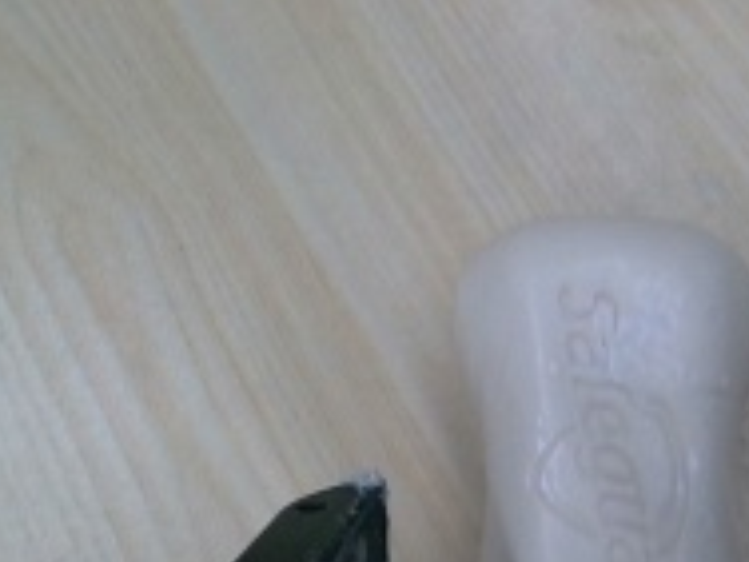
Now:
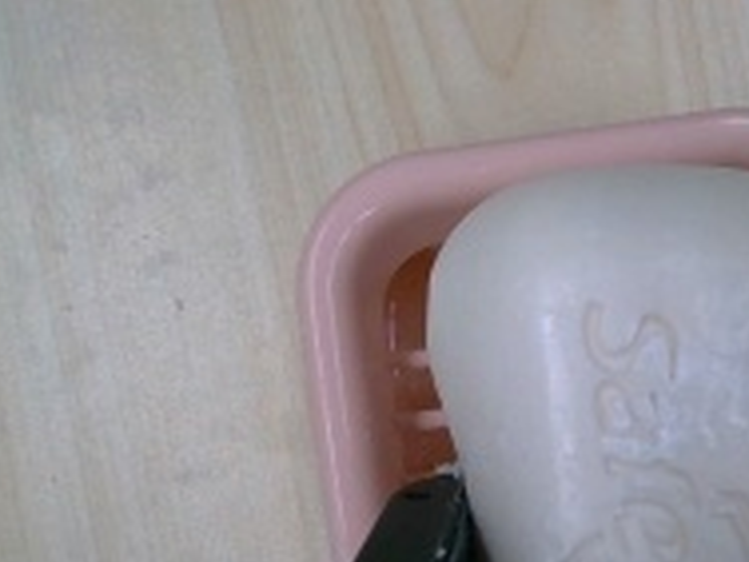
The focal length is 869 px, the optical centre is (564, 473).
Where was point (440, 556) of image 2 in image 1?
on the gripper
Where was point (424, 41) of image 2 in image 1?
out of view
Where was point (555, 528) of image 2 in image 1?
moved
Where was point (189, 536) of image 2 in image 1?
out of view
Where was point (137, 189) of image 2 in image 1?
out of view
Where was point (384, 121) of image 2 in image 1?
out of view
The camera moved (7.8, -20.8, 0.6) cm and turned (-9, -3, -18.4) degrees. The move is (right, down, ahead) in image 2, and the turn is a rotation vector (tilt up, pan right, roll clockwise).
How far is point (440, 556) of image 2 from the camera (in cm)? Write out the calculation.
In image 1: it moves with the camera, so can't triangulate
Depth ≈ 7.7 cm
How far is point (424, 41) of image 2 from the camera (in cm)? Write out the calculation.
In image 1: out of view, so can't triangulate
Depth ≈ 15.5 cm
